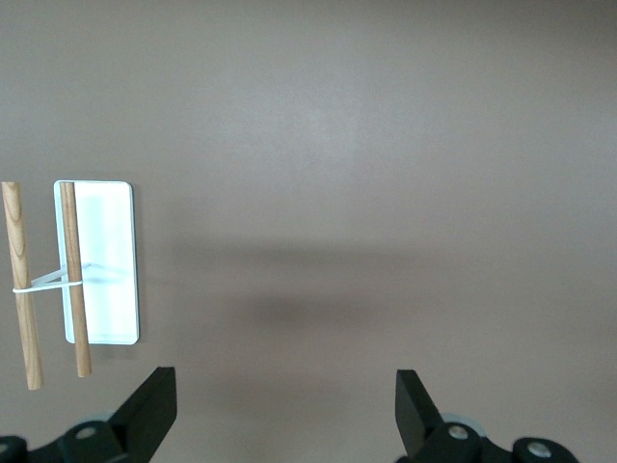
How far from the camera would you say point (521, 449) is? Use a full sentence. Relative to the camera, point (521, 449) sits at a depth of 97 millimetres.
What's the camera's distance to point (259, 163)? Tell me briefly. From the lens, point (259, 163) is about 516 millimetres away.
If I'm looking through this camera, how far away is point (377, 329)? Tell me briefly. The distance from the camera to point (377, 329) is 552 millimetres.
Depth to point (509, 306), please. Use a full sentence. As far as I can tell, point (509, 306) is 546 millimetres from the camera.
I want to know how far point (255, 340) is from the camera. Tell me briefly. The scene depth at point (255, 340) is 556 millimetres.
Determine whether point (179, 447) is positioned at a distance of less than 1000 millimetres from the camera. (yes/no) yes
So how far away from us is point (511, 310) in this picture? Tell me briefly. The camera is separated from point (511, 310) by 546 millimetres.
